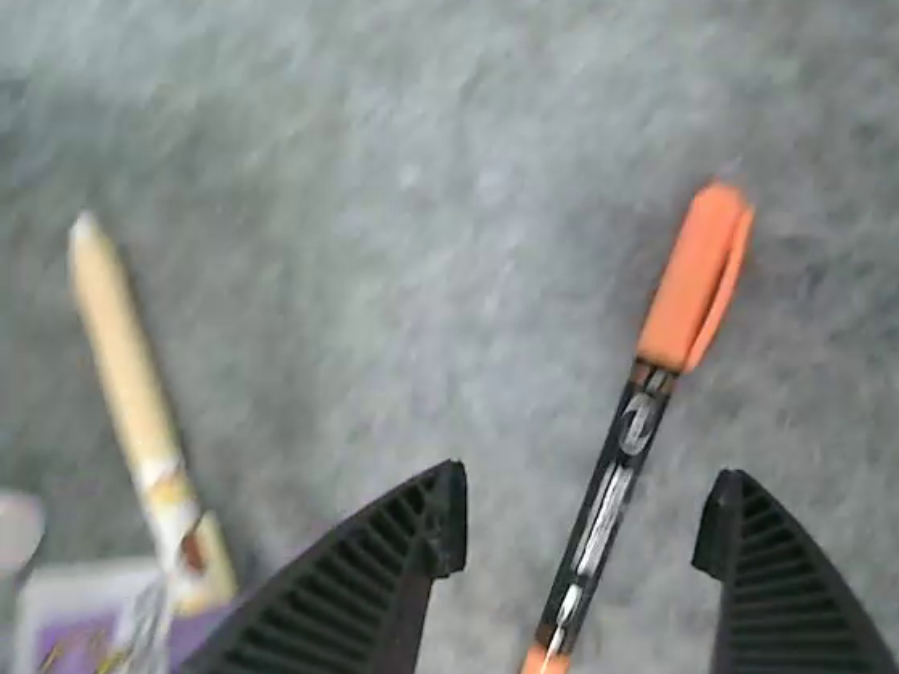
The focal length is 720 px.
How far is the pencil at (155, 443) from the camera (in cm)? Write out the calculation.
Physical span ~ 11.7 cm
Endpoints: (81, 213), (208, 607)
Apparent span = sqrt((208 - 81)**2 + (607 - 213)**2) = 414 px
Distance = focal length * physical span / apparent span = 720 * 11.7 / 414 = 20.3 cm
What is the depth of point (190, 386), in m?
0.20
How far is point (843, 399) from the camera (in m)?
0.18
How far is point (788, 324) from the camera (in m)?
0.18
